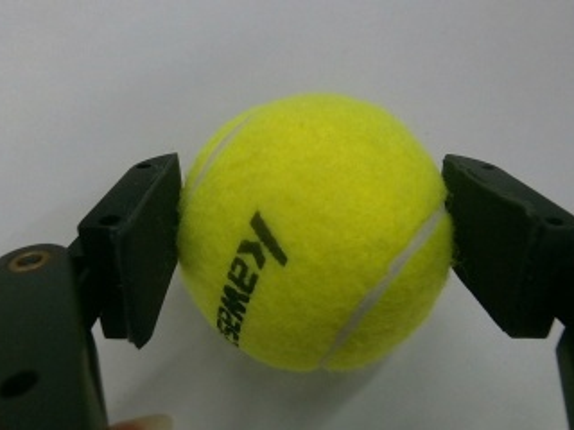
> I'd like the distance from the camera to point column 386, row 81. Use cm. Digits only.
16.3
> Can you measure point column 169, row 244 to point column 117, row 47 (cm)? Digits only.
11.0
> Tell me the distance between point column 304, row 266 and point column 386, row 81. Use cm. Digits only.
12.6
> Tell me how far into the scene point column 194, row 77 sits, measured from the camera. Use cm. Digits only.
15.5
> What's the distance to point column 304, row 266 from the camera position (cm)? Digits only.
6.2
